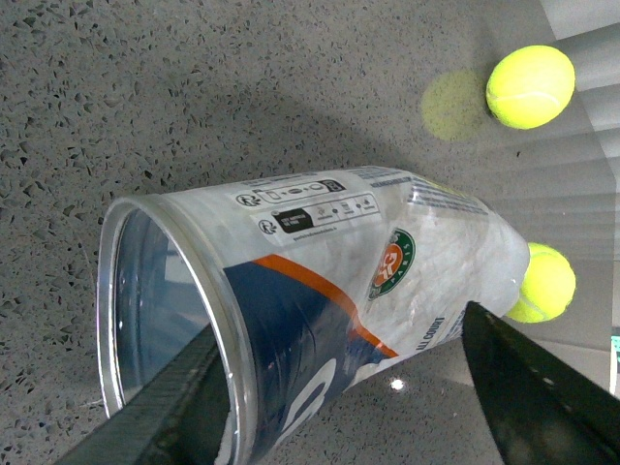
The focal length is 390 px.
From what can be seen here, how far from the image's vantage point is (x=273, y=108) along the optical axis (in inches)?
6.63

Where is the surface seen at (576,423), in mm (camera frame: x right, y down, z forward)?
(45, 31, 64)

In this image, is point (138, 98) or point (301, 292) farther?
point (138, 98)

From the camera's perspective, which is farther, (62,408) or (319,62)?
(319,62)

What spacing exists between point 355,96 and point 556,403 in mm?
178

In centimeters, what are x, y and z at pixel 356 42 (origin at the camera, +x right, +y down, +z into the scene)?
(2.6, -10.8, 21.2)

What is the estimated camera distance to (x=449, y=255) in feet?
0.510

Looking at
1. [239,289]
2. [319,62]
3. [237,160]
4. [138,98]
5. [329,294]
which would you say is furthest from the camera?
[319,62]

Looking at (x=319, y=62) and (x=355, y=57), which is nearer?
(x=319, y=62)

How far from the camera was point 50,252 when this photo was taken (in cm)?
11.1

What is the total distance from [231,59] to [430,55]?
0.583ft

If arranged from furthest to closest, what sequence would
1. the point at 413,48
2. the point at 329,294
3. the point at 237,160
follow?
the point at 413,48 → the point at 237,160 → the point at 329,294

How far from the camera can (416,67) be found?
25.8 cm

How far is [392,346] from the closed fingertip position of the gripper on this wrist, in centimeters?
5.1

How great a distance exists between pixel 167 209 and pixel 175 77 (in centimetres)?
7.7

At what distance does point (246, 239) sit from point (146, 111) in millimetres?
74

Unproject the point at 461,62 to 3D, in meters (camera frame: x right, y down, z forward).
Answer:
(0.123, -0.142, 0.310)

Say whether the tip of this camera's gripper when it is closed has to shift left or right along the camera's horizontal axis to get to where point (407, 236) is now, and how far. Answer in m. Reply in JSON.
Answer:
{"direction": "right", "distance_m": 0.026}

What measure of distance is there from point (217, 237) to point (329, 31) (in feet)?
0.519

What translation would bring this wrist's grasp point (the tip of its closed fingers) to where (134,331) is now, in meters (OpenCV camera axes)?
(-0.065, 0.009, 0.021)

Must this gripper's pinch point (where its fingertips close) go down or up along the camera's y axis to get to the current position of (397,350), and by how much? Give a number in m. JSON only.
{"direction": "down", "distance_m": 0.021}

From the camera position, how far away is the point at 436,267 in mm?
150

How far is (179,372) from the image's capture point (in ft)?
0.239

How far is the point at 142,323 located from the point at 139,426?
68mm

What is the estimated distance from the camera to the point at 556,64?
11.66 inches

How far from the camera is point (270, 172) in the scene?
16.7 cm

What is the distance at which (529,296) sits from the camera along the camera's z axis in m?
0.299
